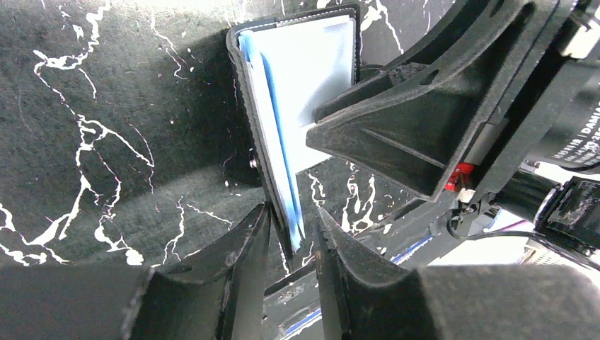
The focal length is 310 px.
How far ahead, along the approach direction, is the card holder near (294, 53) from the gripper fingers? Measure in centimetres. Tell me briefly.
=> Something like 8.5cm.
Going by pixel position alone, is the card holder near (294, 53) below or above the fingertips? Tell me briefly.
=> In the image, the card holder near (294, 53) is above the fingertips.
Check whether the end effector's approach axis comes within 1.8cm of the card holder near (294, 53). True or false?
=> false
